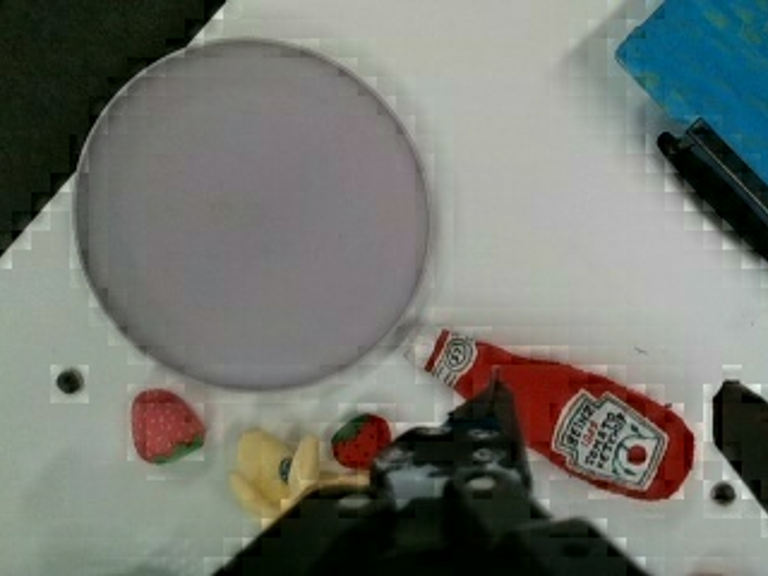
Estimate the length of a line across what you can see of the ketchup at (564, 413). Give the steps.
True span ~ 20.6 cm
Edge pixels: (418, 340), (687, 474)
Apparent span = sqrt((687 - 418)**2 + (474 - 340)**2) = 301 px
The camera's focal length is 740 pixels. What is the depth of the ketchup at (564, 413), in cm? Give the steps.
Depth = focal length * true span / apparent span = 740 * 20.6 / 301 = 50.6 cm
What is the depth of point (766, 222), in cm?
51.5
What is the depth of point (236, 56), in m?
0.489
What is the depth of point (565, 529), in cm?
9.0
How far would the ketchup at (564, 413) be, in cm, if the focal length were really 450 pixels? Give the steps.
Depth = focal length * true span / apparent span = 450 * 20.6 / 301 = 30.8 cm
